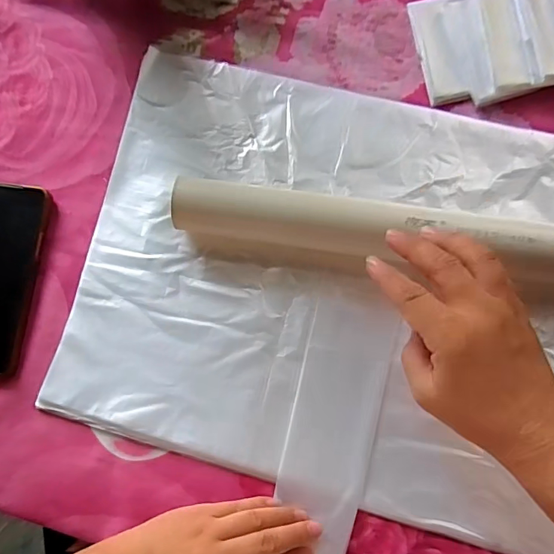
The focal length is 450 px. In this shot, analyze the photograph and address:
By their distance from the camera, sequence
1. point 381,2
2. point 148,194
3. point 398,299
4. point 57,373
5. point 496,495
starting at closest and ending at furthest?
point 398,299, point 496,495, point 57,373, point 148,194, point 381,2

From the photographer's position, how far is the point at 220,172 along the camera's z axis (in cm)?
38.3

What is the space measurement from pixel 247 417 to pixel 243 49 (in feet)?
1.001

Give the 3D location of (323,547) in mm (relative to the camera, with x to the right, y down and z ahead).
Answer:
(34, 199, 300)

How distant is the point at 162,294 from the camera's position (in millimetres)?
358

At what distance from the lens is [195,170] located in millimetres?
385

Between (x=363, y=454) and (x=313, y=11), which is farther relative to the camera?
(x=313, y=11)

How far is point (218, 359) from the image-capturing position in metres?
0.343

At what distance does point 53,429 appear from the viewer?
1.105ft

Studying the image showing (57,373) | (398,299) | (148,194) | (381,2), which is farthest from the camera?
(381,2)

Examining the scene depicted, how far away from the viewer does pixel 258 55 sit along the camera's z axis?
1.367 ft

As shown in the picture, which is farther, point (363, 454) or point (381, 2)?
point (381, 2)

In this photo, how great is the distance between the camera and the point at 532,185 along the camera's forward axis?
14.69 inches

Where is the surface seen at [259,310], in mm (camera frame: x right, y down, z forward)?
(-15, 30, 353)

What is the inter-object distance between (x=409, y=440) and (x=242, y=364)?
0.449 feet

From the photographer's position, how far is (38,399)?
0.337 m

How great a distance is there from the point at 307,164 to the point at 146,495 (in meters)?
0.291

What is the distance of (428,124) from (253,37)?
0.162m

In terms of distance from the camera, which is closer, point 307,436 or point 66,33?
point 307,436

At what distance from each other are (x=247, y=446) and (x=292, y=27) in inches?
13.55

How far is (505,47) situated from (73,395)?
1.395ft

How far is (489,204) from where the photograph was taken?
0.370 metres

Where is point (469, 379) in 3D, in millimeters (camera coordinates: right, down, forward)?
(104, 58, 247)
